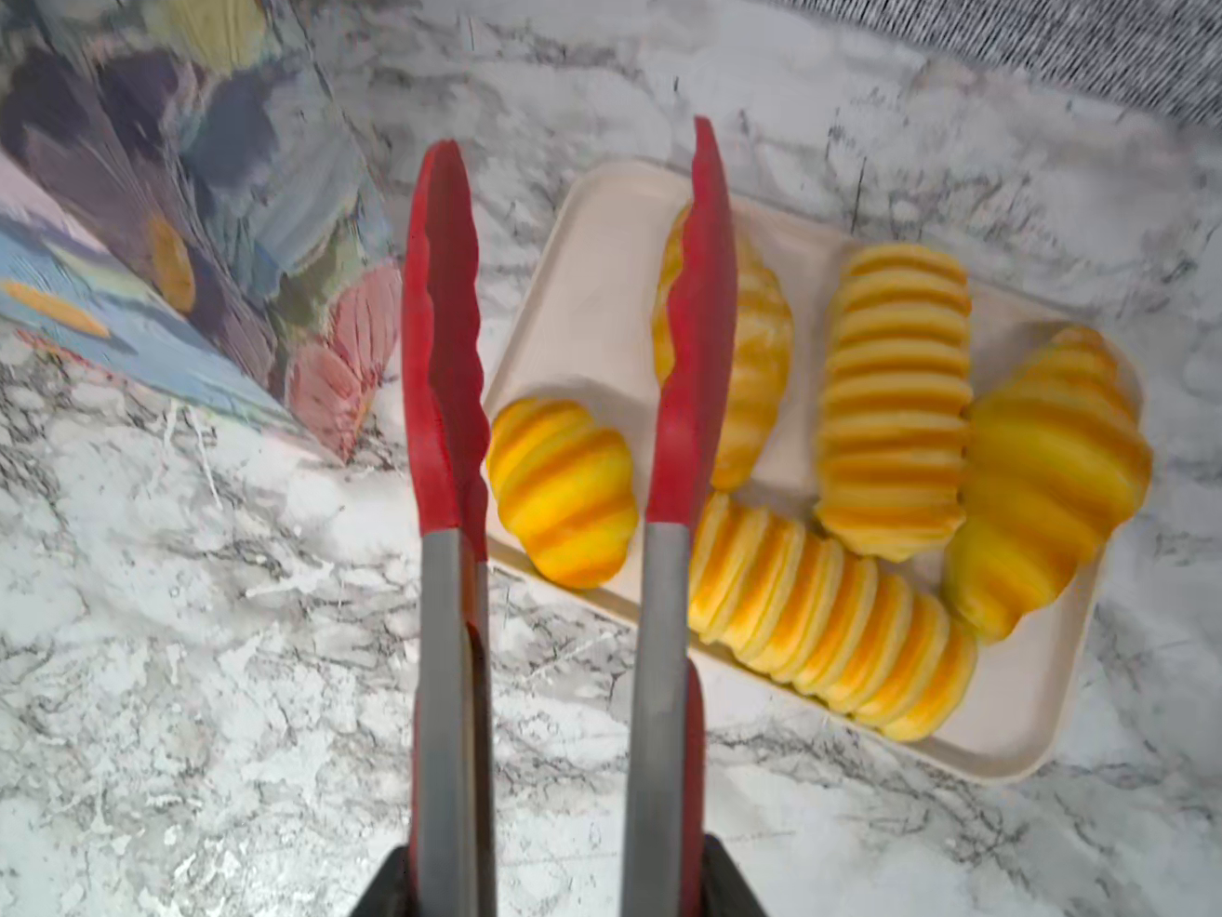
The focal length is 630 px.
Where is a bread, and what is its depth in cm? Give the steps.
Pixel: (891, 401)
Opposite edges: (881, 557), (909, 245)
Span in the image = sqrt((909 - 881)**2 + (557 - 245)**2) = 313 px
Physical span ~ 14.1 cm
Depth = focal length * physical span / span in the image = 630 * 14.1 / 313 = 28.4 cm
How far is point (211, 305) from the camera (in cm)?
20.7
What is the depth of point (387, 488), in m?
0.34
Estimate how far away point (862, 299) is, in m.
0.30
